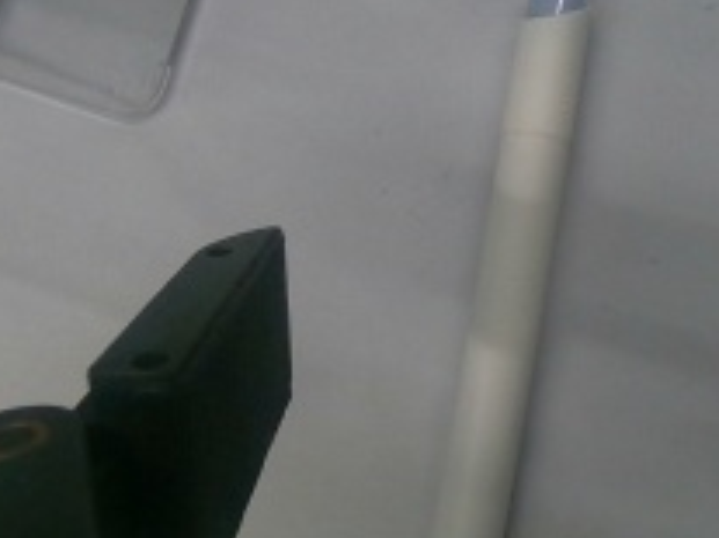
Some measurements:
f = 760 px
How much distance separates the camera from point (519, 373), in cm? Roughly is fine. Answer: 14
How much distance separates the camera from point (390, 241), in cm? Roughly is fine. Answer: 14
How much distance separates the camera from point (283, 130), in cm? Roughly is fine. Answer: 15
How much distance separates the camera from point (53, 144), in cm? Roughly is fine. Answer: 16
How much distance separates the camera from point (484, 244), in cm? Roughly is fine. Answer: 14
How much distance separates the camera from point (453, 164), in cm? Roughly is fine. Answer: 14
